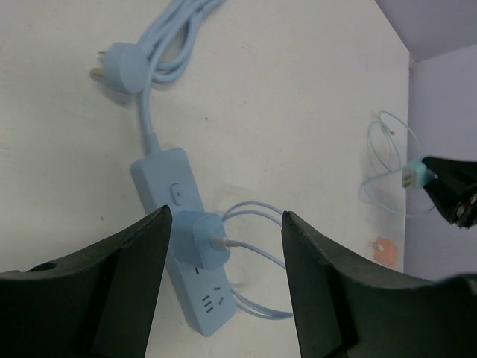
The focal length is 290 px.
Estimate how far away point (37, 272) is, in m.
0.067
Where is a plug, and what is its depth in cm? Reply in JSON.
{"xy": [124, 68], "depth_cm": 21.4}
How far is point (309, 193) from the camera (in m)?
0.431
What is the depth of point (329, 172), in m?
0.470
